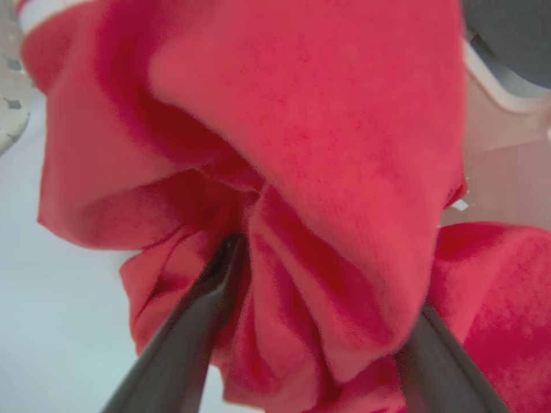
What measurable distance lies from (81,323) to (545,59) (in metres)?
0.353

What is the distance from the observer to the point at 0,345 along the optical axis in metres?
0.128

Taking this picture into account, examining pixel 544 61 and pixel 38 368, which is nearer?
pixel 38 368

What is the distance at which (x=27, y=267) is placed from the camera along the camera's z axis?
12.8 centimetres

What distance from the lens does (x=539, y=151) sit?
9.5 centimetres

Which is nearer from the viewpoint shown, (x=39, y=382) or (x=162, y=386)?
(x=162, y=386)

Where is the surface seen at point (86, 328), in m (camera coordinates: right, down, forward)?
(-0.094, 0.061, 0.138)

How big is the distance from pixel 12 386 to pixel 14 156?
11.1 cm

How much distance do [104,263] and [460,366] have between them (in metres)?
0.147

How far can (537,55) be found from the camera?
0.196 meters

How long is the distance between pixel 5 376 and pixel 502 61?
1.311 feet

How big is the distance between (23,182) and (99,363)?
9.5cm

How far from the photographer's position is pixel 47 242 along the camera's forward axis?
12.9 cm

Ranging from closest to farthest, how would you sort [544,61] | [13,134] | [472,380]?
[472,380] < [13,134] < [544,61]

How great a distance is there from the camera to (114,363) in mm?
145

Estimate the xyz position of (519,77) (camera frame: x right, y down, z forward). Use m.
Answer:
(0.219, -0.117, 0.232)

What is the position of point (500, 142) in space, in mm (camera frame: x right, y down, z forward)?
(90, -26, 105)

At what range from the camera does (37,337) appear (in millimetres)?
132

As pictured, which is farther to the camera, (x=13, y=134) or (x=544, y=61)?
(x=544, y=61)

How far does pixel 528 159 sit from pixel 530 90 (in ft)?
0.748

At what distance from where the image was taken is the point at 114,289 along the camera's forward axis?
0.140 metres

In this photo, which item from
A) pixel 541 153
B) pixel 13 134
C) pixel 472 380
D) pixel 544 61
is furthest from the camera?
pixel 544 61

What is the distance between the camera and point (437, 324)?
0.208 feet
